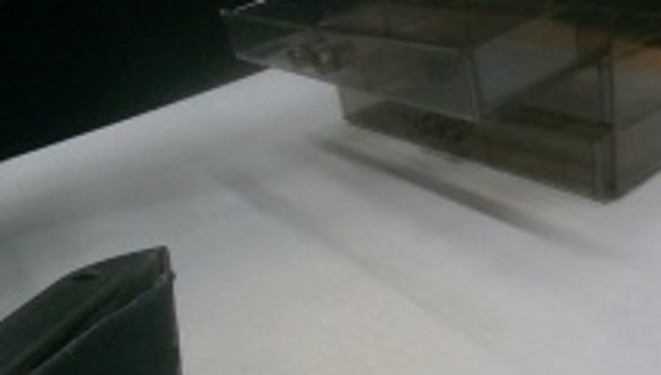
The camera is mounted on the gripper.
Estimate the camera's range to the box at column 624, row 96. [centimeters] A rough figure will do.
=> 30 centimeters
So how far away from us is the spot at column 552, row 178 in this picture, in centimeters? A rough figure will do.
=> 34 centimeters
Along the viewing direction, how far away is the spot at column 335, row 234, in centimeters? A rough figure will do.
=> 36 centimeters
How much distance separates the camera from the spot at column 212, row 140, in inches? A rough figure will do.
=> 21 inches
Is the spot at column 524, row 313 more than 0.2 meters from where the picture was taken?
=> yes
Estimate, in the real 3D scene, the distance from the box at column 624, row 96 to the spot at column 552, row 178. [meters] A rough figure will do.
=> 0.06 meters
